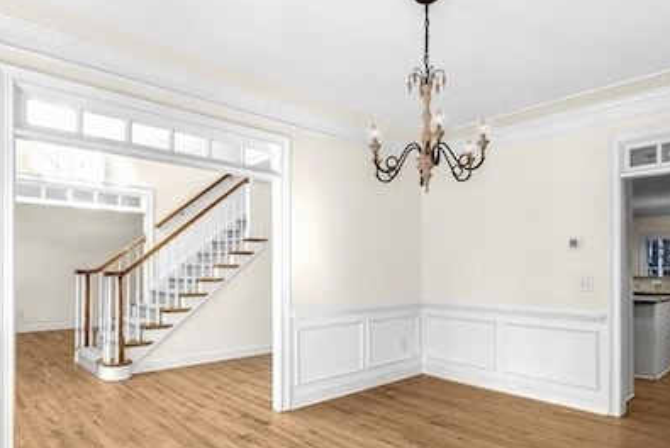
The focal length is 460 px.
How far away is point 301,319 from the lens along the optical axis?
4442mm

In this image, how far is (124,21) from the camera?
298cm

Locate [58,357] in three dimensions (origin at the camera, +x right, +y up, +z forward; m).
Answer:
(-4.04, -1.98, 6.87)

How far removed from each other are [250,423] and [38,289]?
777 cm

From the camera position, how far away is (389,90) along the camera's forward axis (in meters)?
4.06

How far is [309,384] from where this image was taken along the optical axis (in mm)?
4471

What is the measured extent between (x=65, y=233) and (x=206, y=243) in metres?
4.57

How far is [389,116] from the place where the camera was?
4780mm

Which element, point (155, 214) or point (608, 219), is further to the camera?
point (155, 214)

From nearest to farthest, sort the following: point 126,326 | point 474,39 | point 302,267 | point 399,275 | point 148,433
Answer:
point 474,39, point 148,433, point 302,267, point 399,275, point 126,326

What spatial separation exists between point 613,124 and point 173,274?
232 inches

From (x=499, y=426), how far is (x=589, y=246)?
1.90m

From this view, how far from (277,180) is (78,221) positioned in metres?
7.63

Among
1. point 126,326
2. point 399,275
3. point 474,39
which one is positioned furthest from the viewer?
point 126,326

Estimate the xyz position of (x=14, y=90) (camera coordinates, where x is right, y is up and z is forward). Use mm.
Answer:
(-1990, 818, 3071)

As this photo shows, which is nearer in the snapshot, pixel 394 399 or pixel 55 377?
pixel 394 399

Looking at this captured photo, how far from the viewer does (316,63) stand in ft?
11.7

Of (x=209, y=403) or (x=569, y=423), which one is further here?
(x=209, y=403)

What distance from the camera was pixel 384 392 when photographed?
479cm

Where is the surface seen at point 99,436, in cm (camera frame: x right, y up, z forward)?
(-188, -172, 368)

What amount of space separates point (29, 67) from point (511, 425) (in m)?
4.44

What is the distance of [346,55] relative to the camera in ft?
11.1

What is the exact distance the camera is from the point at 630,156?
4.07m
